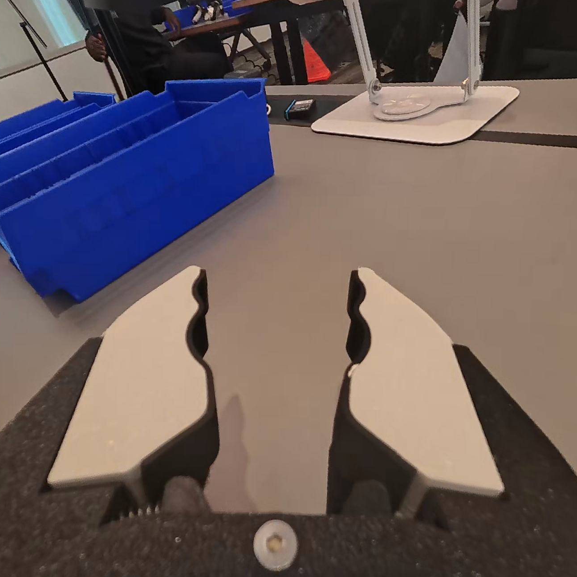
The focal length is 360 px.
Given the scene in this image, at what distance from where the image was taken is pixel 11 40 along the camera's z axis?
3956mm

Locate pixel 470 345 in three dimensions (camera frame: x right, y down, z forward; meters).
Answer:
(0.105, 0.033, 0.210)

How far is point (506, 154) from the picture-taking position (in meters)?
0.356

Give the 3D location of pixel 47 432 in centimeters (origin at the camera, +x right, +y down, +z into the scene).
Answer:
(-4.6, 2.7, 6.6)

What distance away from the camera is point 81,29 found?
4.320 m

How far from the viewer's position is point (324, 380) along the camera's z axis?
0.700 feet

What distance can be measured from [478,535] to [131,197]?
0.338 m

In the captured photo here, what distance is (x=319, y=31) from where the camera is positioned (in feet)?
8.516

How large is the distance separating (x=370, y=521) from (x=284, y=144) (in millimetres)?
518

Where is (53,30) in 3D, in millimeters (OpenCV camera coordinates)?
(-2753, -2999, 4181)

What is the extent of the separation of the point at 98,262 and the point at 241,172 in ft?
0.587

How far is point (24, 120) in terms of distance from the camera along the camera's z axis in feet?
2.053

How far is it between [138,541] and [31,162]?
20.28 inches

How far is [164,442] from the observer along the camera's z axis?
0.065 meters

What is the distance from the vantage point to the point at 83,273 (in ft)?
1.048

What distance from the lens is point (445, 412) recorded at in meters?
0.074
